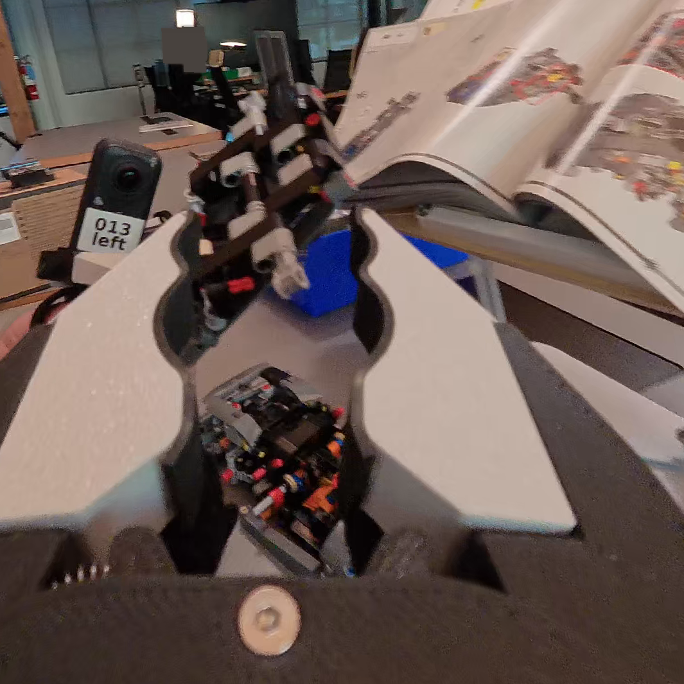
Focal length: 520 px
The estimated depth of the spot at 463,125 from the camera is 31.2 cm.
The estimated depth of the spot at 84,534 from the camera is 6.3 cm.
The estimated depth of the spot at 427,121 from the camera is 33.4 cm.
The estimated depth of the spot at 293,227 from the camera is 17.3 cm.
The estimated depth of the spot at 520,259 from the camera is 34.2 cm.
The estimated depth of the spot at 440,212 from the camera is 36.3 cm.
